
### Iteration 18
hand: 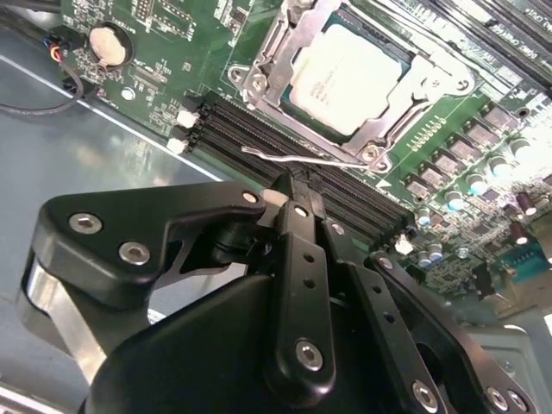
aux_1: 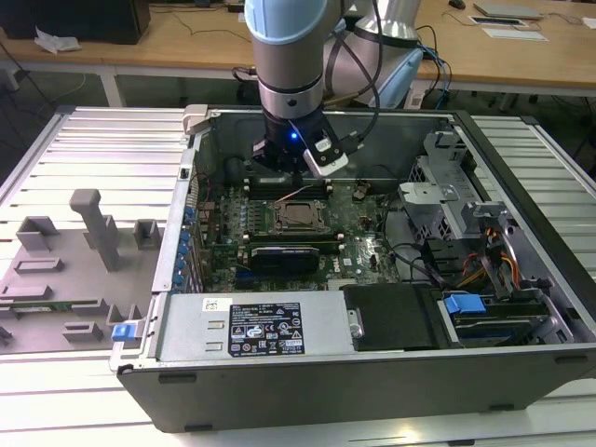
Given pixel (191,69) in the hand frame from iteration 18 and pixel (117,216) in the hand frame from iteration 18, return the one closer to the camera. pixel (117,216) in the hand frame from iteration 18
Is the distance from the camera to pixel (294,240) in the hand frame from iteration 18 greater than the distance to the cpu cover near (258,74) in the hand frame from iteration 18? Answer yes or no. no

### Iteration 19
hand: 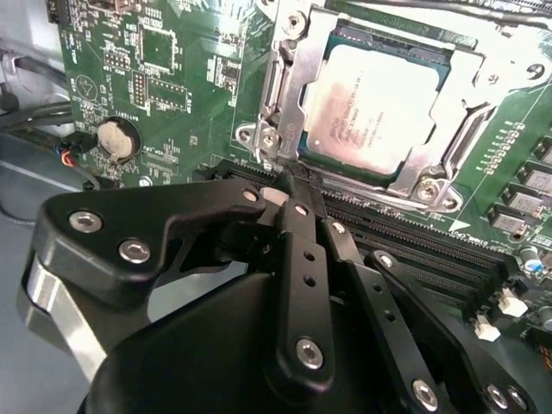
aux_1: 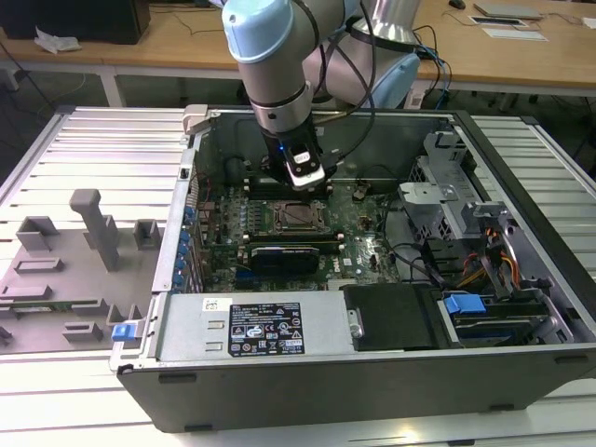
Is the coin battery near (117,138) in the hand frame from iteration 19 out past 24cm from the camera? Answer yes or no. no
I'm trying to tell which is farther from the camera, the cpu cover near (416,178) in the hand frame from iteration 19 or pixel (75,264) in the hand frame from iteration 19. the cpu cover near (416,178) in the hand frame from iteration 19
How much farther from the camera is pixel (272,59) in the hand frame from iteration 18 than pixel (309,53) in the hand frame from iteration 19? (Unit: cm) 4.0cm
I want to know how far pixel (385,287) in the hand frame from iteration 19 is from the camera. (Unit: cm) 9.6cm
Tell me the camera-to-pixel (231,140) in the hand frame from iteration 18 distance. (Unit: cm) 20.1cm
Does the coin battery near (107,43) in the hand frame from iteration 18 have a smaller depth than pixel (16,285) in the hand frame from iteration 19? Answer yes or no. no
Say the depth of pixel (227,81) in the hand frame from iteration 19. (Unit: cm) 14.5cm
